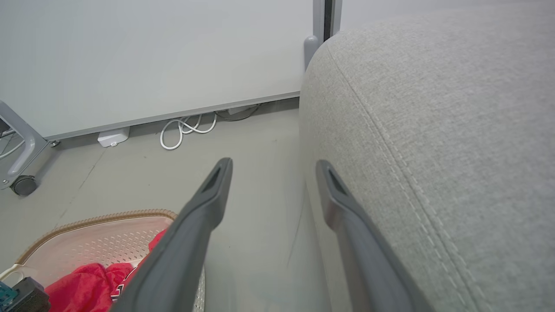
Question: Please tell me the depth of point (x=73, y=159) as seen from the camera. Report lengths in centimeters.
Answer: 70.5 centimeters

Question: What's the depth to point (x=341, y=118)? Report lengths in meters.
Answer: 0.201 meters

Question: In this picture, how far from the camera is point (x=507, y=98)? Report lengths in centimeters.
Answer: 12.8 centimeters

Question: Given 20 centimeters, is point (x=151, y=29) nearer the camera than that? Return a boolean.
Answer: false

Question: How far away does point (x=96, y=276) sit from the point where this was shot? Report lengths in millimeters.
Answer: 362 millimeters

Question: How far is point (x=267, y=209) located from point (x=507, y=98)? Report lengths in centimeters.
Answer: 43.6 centimeters

